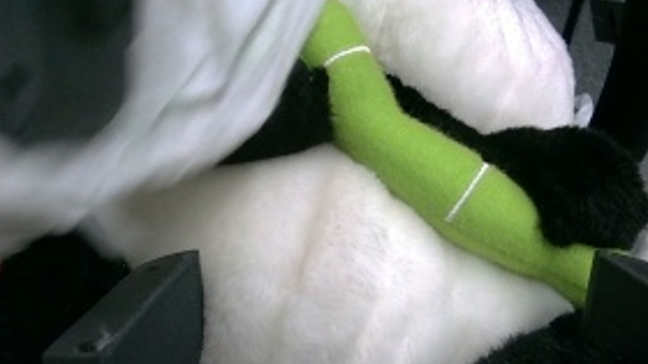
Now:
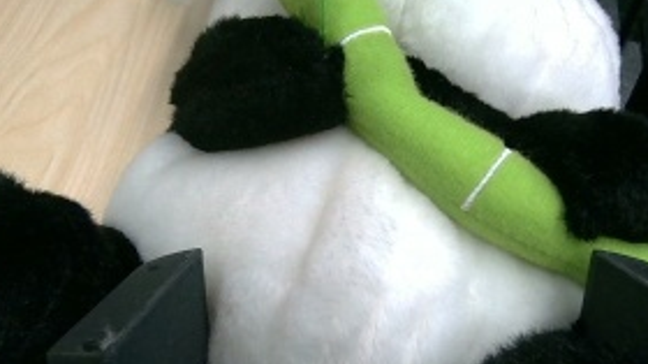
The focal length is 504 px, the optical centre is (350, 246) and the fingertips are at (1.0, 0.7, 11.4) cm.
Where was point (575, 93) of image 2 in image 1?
[538, 111]
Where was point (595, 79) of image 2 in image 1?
[555, 99]
